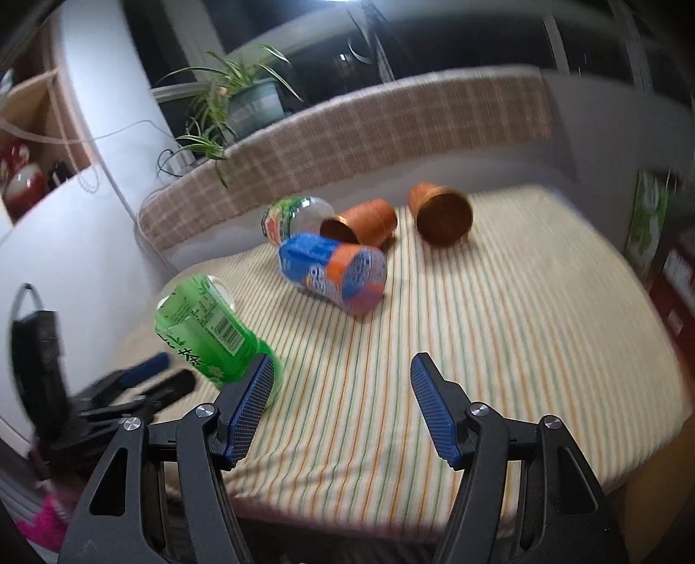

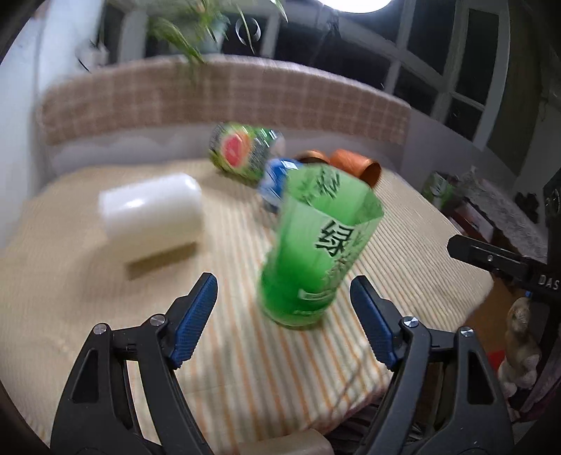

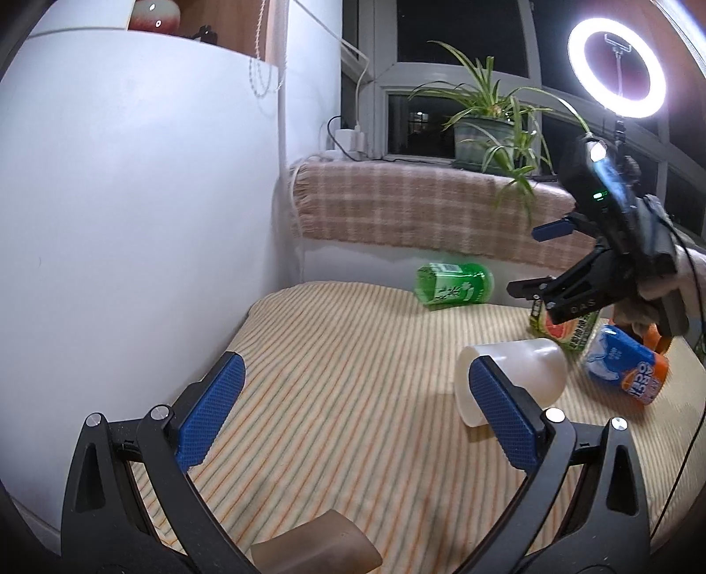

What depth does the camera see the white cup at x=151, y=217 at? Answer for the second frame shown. about 16.1 centimeters
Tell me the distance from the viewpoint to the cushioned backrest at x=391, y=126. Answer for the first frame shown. about 36.2 centimeters
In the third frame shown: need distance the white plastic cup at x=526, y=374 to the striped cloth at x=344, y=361 about 18.7 centimeters
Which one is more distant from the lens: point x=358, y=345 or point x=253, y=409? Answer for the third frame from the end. point x=358, y=345
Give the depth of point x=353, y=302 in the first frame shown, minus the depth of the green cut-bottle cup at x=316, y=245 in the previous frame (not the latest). 14.1 centimeters
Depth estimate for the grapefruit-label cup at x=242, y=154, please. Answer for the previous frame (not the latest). about 29.4 centimeters
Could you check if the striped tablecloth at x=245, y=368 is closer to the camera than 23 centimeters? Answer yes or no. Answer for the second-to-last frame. yes
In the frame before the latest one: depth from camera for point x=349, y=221 about 14.7 centimeters
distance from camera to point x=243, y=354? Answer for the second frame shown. about 14.5 centimeters
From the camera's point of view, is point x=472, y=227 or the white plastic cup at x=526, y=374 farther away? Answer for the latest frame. point x=472, y=227
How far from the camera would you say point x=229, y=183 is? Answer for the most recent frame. about 33.3 centimeters
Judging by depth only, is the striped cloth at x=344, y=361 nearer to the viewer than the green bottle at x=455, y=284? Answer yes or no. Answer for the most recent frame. yes
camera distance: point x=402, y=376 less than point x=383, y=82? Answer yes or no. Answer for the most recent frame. yes
